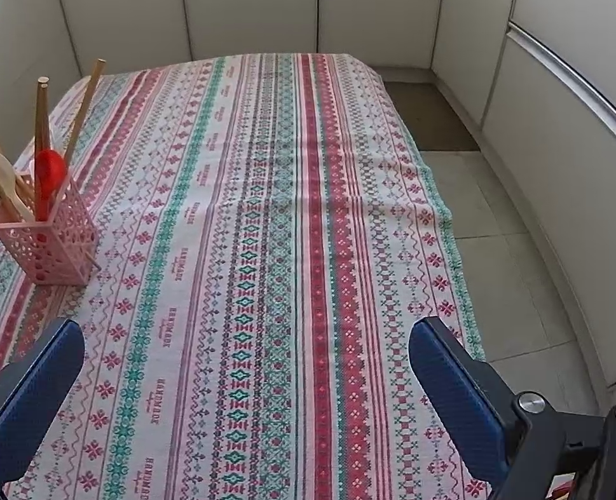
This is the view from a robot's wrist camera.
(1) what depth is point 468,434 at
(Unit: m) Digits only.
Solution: 0.080
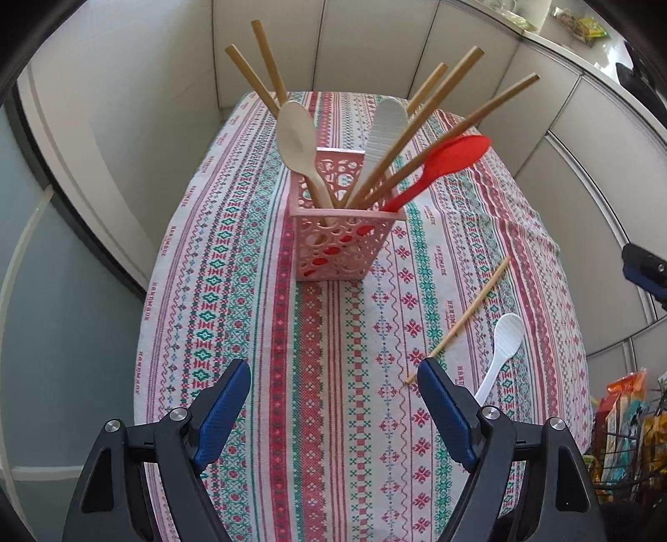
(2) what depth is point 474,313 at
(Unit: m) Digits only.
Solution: 0.260
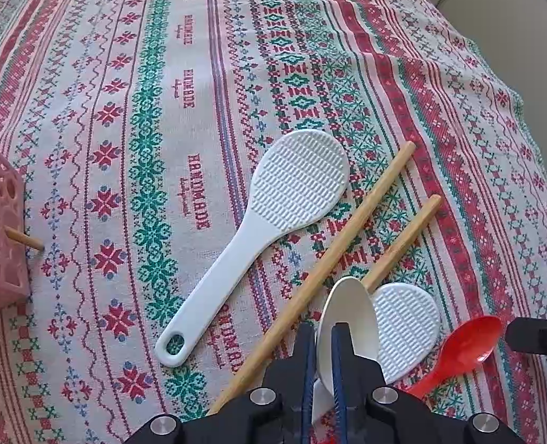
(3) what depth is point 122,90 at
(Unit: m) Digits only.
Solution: 0.179
